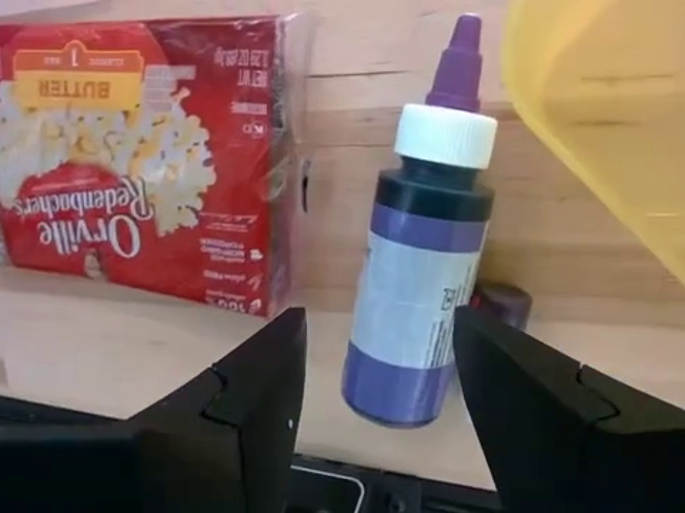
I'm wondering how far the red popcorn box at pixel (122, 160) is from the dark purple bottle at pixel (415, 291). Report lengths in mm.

116 mm

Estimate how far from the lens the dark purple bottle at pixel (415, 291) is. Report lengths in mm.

132 mm

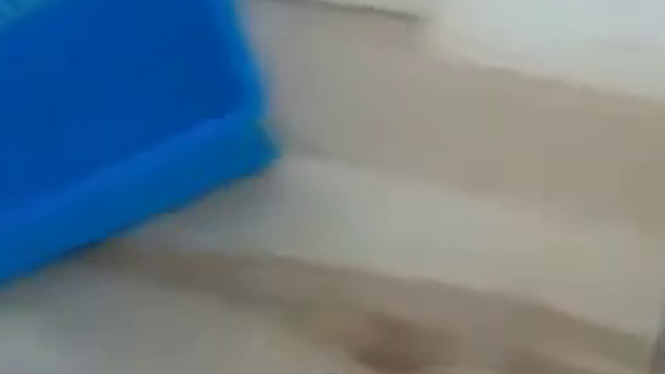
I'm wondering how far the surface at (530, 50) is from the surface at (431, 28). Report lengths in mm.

36 mm

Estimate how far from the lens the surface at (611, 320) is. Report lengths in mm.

243 mm

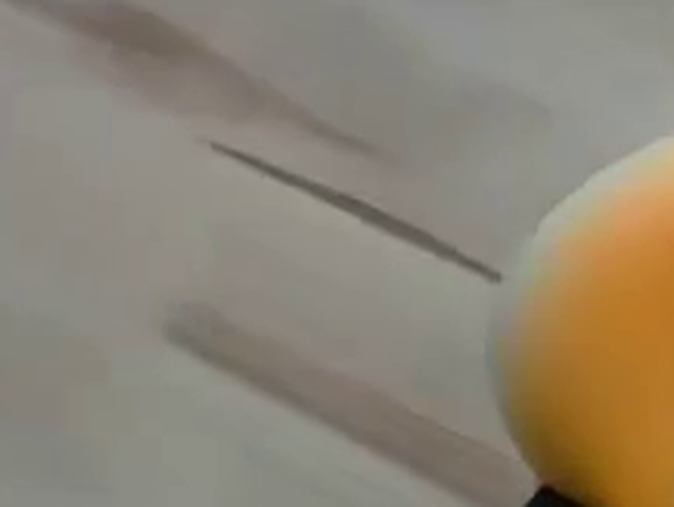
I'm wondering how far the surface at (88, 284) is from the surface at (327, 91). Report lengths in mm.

71 mm

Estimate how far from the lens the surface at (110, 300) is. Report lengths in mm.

249 mm

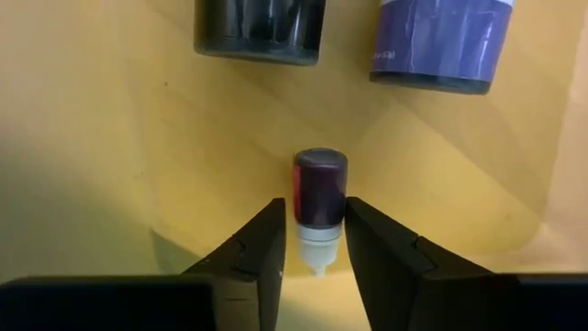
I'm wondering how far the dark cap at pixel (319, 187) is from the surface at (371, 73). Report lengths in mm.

40 mm

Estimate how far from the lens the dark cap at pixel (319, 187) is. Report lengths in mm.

100 mm

